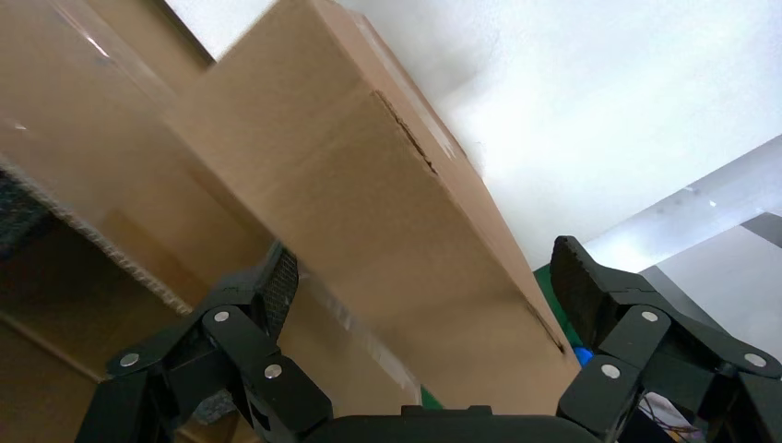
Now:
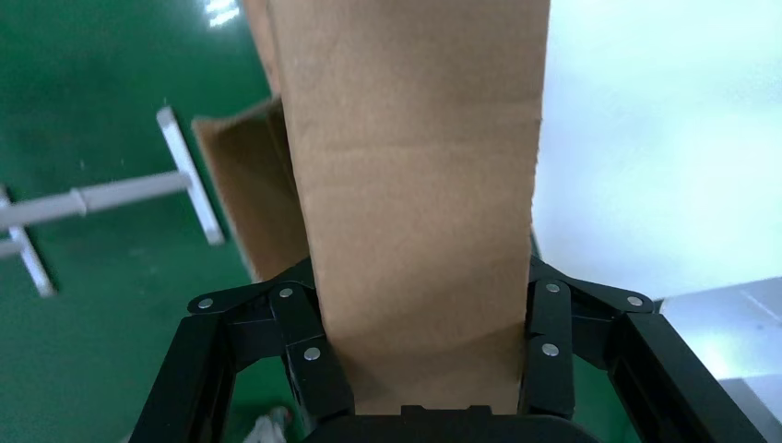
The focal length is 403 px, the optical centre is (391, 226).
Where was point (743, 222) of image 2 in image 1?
[611, 154]
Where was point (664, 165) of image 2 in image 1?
[488, 110]
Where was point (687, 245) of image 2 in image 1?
[552, 203]
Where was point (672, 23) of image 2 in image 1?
out of view
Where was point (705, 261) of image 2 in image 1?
[580, 215]
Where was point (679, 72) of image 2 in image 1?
out of view
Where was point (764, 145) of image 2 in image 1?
[609, 42]
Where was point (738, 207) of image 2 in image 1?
[599, 137]
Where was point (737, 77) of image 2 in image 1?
out of view
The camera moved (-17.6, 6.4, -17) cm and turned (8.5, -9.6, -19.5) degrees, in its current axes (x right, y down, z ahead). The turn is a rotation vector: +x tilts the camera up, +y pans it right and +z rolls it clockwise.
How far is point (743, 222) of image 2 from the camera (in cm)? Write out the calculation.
Same point in image 1: (611, 154)
Lens distortion: small
Corrected for the turn = (611, 154) rotated by (-8.5, 9.6, 19.5) degrees = (710, 307)
Parallax in y = 307 − 222 = 85 px
Pixels from centre = 307 − 226 = 81 px
Depth = (focal length × move down − pixels from centre × move ahead) / parallax = (403 × 6.4 − 81 × (-17)) / 85 = (2579.2 − (-1377)) / 85 = 3956.2 / 85 = 46.5 cm
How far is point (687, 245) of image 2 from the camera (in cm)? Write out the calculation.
Same point in image 1: (552, 203)
Lens distortion: small
Corrected for the turn = (552, 203) rotated by (-8.5, 9.6, 19.5) degrees = (626, 336)
Parallax in y = 336 − 245 = 91 px
Pixels from centre = 336 − 226 = 110 px
Depth = (focal length × move down − pixels from centre × move ahead) / parallax = (403 × 6.4 − 110 × (-17)) / 91 = (2579.2 − (-1870)) / 91 = 4449.2 / 91 = 48.9 cm
